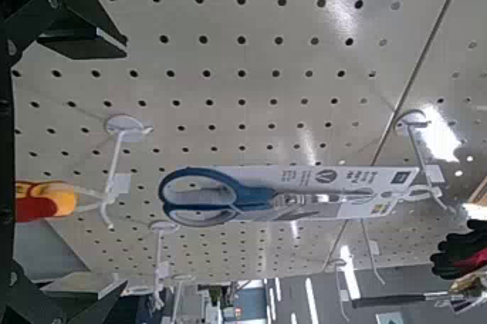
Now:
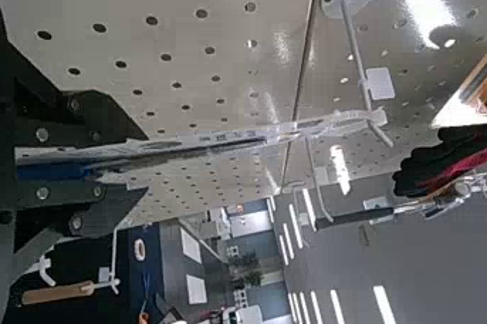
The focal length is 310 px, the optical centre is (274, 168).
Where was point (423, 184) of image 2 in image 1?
[457, 264]
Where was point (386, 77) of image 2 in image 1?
[438, 170]
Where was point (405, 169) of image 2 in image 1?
[442, 249]
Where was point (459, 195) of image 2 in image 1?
[485, 288]
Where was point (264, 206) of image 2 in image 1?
[264, 314]
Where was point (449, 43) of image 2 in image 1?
[470, 159]
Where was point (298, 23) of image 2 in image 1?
[379, 136]
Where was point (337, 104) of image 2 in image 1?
hidden
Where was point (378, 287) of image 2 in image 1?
out of view
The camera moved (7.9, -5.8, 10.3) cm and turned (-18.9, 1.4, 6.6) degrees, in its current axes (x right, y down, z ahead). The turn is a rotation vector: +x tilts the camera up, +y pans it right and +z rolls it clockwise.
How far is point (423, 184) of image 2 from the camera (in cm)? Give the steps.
In image 1: (457, 264)
Lens distortion: small
With the camera's turn undone = (457, 264) rotated by (18.9, -1.4, -6.6) degrees = (445, 139)
Shift in y = 139 - 184 = -45 px
Pixels from centre = 139 - 168 = -29 px
Depth = (focal length * move down - pixels from centre * move ahead) / shift = (310 * (-5.8) - (-29) * 10.3) / (-45) = (-1798 - (-298.7)) / (-45) = -1499.3 / (-45) = 33.3 cm
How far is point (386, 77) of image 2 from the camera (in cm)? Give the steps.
In image 1: (438, 170)
Lens distortion: small
With the camera's turn undone = (438, 170) rotated by (18.9, -1.4, -6.6) degrees = (432, 45)
Shift in x = 432 - 386 = 46 px
Pixels from centre = 432 - 274 = 158 px
Depth = (focal length * move right - pixels from centre * move ahead) / shift = (310 * 7.9 - 158 * 10.3) / 46 = (2449 - 1627.4) / 46 = 821.6 / 46 = 17.9 cm
